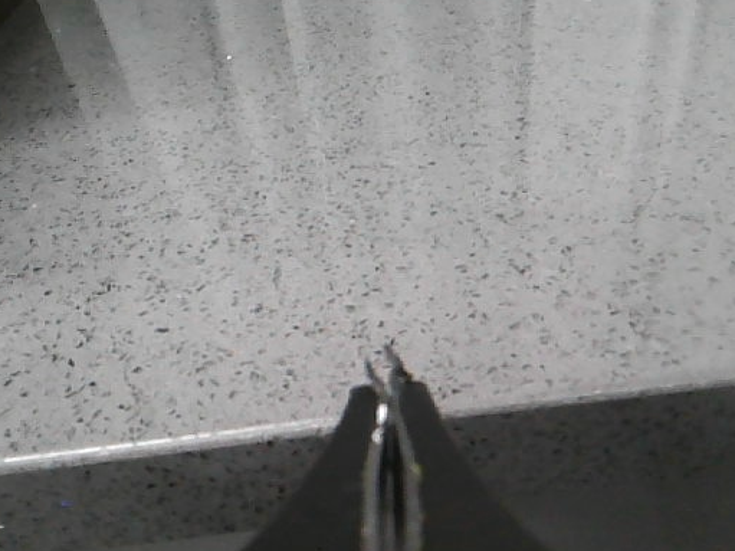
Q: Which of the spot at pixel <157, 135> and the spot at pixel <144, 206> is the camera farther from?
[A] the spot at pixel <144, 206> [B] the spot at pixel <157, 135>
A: [B]
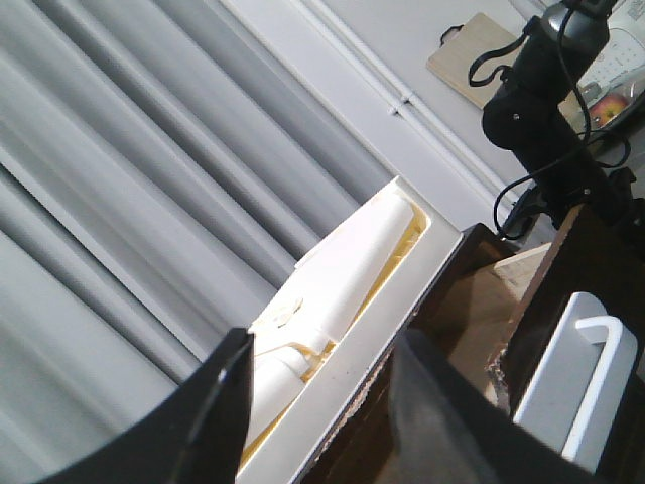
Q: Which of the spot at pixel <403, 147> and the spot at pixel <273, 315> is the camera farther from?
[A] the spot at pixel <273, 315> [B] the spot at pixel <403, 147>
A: [B]
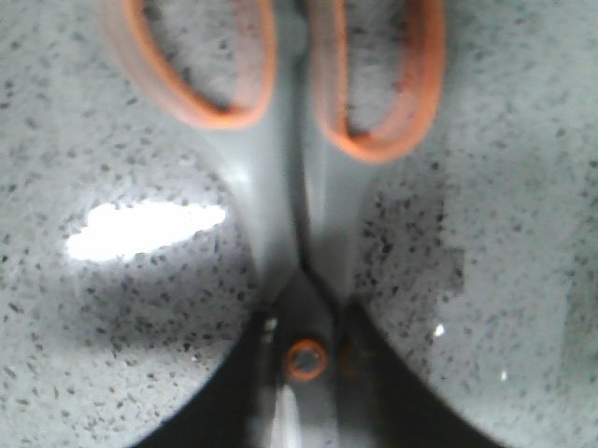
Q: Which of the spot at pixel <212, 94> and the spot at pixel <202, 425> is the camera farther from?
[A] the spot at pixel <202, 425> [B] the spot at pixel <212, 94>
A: [B]
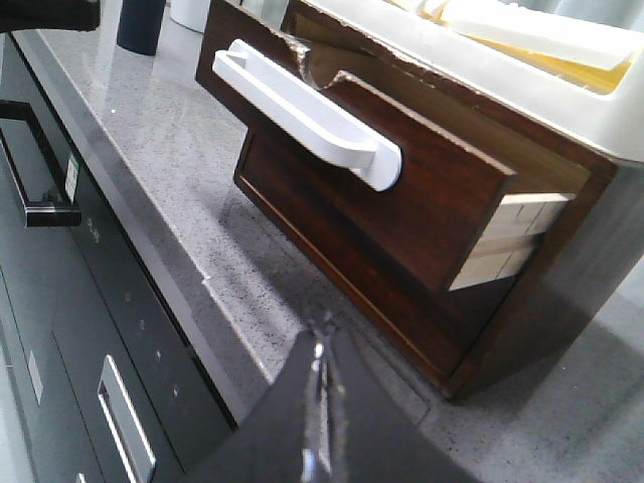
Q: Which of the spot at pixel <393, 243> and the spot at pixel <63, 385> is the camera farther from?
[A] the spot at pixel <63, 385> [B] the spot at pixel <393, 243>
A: [A]
